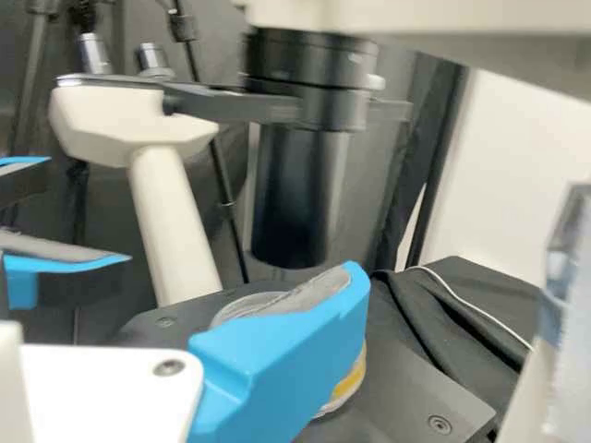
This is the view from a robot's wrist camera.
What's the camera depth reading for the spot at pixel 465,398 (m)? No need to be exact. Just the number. 0.23
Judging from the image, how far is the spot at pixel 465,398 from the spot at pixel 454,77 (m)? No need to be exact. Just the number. 0.80
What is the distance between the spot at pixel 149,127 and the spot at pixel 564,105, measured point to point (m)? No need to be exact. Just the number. 0.74
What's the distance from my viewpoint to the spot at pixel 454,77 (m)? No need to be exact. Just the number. 0.87
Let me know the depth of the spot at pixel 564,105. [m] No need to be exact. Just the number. 0.75
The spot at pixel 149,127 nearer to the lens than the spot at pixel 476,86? Yes.
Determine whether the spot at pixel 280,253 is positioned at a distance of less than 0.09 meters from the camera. No.
